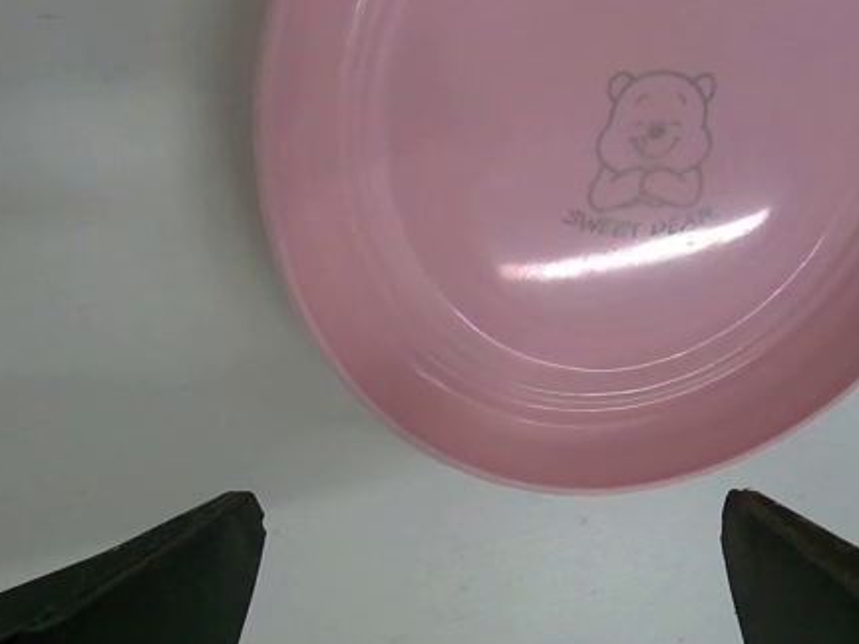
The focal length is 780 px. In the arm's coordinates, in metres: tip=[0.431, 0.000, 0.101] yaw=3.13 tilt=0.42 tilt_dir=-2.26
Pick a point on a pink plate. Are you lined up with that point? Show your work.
Pink plate: pixel (615, 197)
Going straight down, the gripper lands at: (422, 343)
Gap right in the picture ≈ 0.055 m
Gap up in the picture ≈ 0.033 m
Picture right, in the arm's axes = (cos(yaw), sin(yaw)) = (cos(3.13), sin(3.13)) = (-1.000, 0.012)
Picture up, in the arm's axes = (-sin(yaw), cos(yaw)) = (-0.012, -1.000)
Move = gap right · picture right + gap up · picture up = 0.055 · (-1.000, 0.012) + 0.033 · (-0.012, -1.000) = (-0.055, -0.032) m
New position = tip + move = (0.431, 0.000) + (-0.055, -0.032) = (0.376, -0.032) m
Length of the move = √((-0.055)² + (-0.032)²) = 0.064 m
Lined up (within 0.02 m)? 0.064 ≥ 0.02, so no
